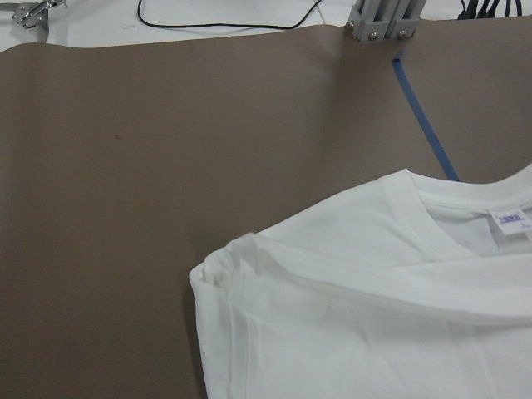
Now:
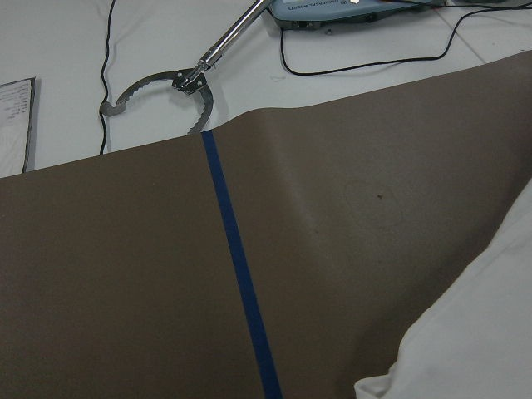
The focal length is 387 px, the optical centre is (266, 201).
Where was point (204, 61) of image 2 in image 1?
out of view
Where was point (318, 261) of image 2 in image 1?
[29, 187]
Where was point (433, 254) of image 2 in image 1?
[138, 193]
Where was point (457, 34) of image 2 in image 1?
[318, 8]
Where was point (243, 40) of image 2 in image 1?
out of view
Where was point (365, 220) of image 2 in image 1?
[91, 157]
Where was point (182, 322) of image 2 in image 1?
out of view
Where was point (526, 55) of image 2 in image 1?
[318, 28]
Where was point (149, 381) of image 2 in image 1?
out of view
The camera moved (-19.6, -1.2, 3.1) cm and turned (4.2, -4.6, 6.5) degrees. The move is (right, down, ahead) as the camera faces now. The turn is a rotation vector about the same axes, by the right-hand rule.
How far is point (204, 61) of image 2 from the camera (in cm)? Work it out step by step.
In image 1: out of view, so can't triangulate
Estimated depth ≈ 54.1 cm
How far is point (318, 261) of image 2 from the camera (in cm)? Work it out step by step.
In image 1: (29, 187)
Lens distortion: small
Without the rotation = (29, 187) rotated by (-4.2, 4.6, -6.5) degrees = (71, 239)
Shift in x = 71 − 318 = -247 px
Pixels from centre = 71 − 266 = -195 px
Depth = (focal length × move right − pixels from centre × move ahead) ÷ shift = (387 × (-19.6) − (-195) × 3.1) ÷ (-247) = (-7585.2 − (-604.5)) ÷ (-247) = -6980.7 ÷ (-247) = 28.3 cm
